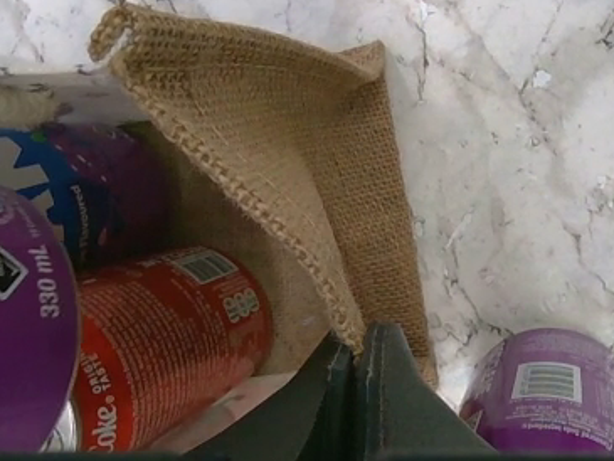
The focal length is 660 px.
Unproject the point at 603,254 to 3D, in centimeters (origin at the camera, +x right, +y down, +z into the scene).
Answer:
(11.0, 0.9, 23.3)

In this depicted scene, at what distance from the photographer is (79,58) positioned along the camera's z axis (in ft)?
1.01

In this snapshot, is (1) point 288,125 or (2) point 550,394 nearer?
(2) point 550,394

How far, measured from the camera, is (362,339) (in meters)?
0.13

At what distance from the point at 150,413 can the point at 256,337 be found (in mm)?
66

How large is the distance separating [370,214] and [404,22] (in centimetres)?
7.4

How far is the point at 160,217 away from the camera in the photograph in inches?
11.01

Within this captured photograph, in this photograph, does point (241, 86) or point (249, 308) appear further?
point (249, 308)

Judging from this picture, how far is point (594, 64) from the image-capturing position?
227 millimetres

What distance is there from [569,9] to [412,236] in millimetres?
101

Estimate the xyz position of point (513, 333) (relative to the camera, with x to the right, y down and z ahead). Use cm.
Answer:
(8.1, 4.1, 25.0)

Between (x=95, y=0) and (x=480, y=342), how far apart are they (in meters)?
0.22

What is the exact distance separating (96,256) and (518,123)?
0.524 feet

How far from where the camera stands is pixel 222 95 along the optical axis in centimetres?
15.9

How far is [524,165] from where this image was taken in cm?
24.0

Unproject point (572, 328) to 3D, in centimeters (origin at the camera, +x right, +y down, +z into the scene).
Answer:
(10.2, 3.8, 24.1)

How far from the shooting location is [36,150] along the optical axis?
0.746 feet

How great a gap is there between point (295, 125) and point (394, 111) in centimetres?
6.2

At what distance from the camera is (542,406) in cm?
16.6

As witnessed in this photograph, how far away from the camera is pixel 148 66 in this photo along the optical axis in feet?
0.44

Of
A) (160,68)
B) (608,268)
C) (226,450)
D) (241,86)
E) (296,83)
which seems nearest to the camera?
(226,450)

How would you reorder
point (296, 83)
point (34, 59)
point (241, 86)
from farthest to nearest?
point (34, 59) > point (296, 83) > point (241, 86)

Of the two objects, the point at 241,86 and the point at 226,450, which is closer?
the point at 226,450
